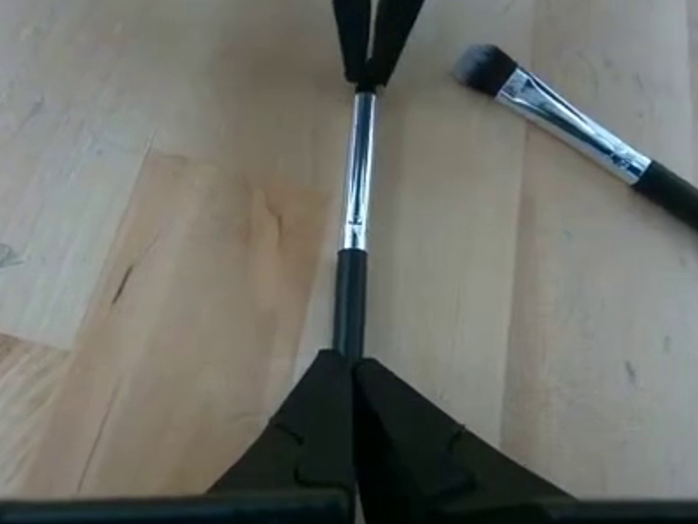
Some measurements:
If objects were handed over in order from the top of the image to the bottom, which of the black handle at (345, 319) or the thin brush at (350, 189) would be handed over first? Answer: the thin brush
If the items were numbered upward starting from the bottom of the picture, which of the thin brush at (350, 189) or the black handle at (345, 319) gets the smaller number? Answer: the black handle
